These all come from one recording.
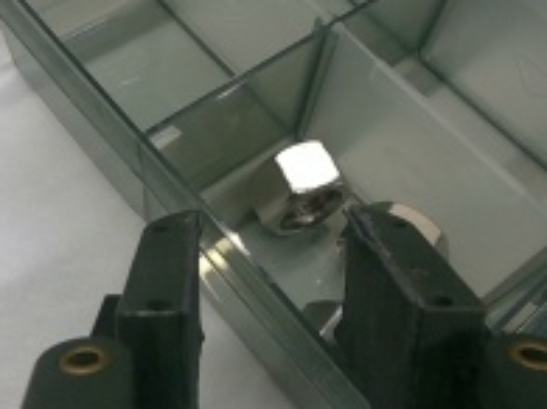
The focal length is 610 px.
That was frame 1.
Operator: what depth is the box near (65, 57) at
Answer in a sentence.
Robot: The distance from the camera to the box near (65, 57) is 0.114 meters.
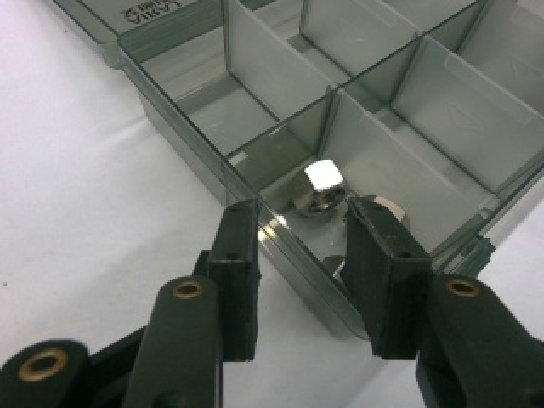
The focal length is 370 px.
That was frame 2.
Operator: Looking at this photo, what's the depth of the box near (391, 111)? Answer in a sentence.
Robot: The camera is separated from the box near (391, 111) by 0.178 meters.
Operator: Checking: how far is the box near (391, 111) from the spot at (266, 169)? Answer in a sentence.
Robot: The estimated distance from the spot at (266, 169) to the box near (391, 111) is 0.082 meters.
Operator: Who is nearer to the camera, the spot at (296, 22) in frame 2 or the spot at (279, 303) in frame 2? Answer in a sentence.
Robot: The nearer to the camera, of the spot at (296, 22) in frame 2 and the spot at (279, 303) in frame 2, is the spot at (279, 303) in frame 2.
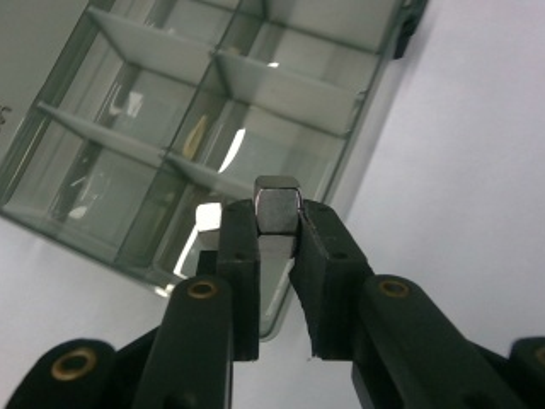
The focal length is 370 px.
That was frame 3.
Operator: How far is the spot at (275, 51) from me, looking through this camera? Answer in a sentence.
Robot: The distance from the camera to the spot at (275, 51) comes out to 0.196 meters.
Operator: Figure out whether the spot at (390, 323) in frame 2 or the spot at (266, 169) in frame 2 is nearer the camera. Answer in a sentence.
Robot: Between the spot at (266, 169) in frame 2 and the spot at (390, 323) in frame 2, the one closer to the camera is the spot at (390, 323) in frame 2.
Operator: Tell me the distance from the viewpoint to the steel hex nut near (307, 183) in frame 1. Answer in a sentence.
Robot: Along the camera's viewing axis, the steel hex nut near (307, 183) in frame 1 is 0.122 meters out.
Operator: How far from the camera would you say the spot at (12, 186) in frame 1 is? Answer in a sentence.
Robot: The spot at (12, 186) in frame 1 is at a depth of 0.146 meters.
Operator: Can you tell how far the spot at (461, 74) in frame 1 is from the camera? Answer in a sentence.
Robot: By my estimate, the spot at (461, 74) in frame 1 is 0.175 meters from the camera.
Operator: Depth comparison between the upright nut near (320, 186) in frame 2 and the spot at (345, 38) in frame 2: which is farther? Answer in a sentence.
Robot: When the upright nut near (320, 186) in frame 2 and the spot at (345, 38) in frame 2 are compared by camera distance, the farther is the spot at (345, 38) in frame 2.
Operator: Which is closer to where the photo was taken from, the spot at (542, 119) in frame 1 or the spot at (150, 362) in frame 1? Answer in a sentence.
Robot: Weighing the spot at (542, 119) in frame 1 against the spot at (150, 362) in frame 1 for camera distance, the nearer is the spot at (150, 362) in frame 1.
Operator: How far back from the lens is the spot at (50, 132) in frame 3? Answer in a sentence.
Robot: The distance between the lens and the spot at (50, 132) in frame 3 is 0.192 meters.
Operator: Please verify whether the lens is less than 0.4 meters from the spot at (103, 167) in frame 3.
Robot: yes
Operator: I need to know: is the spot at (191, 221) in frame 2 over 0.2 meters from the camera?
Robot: no
